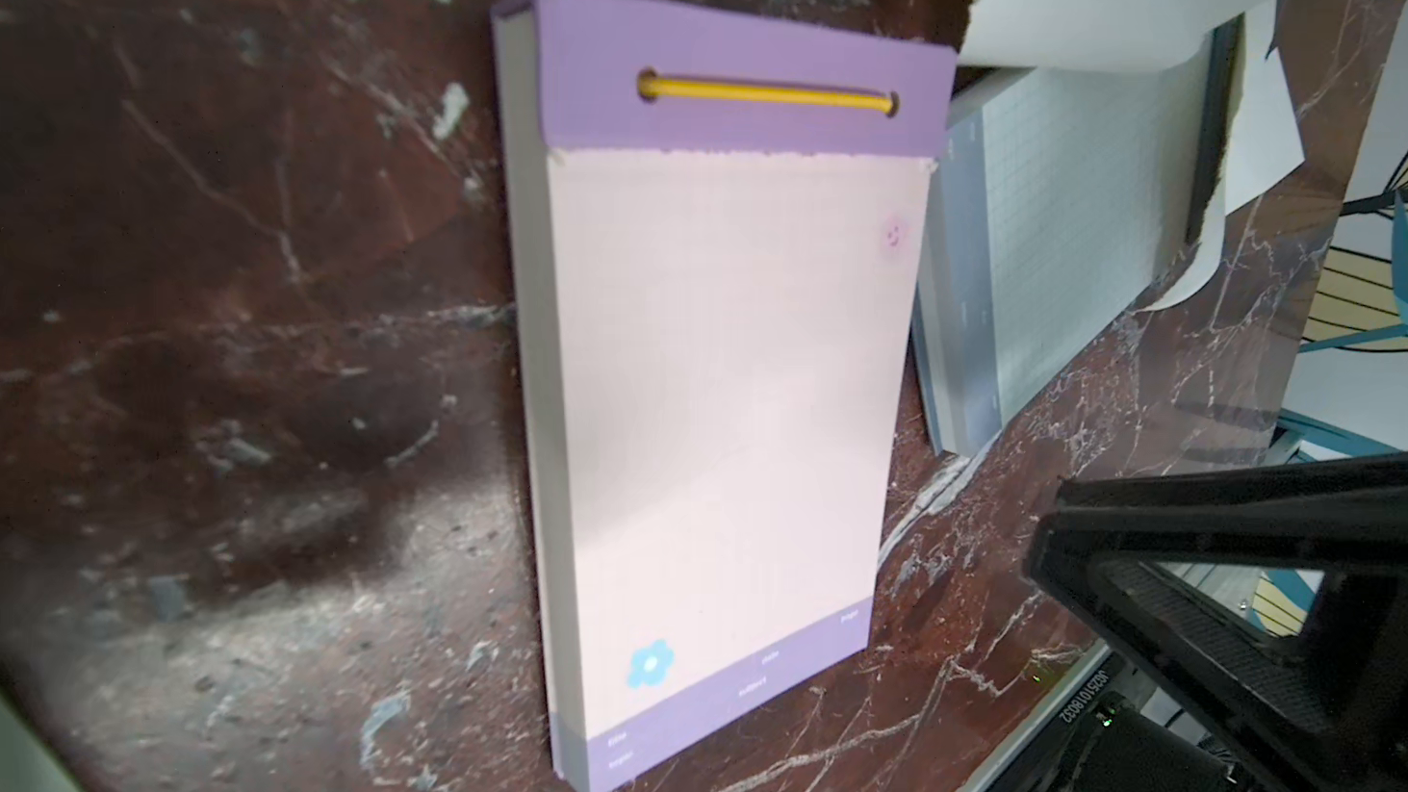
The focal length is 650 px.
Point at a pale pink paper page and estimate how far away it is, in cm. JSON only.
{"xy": [732, 264], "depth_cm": 11.9}
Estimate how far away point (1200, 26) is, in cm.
17.2
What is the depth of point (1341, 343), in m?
0.46
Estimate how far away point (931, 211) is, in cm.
15.6
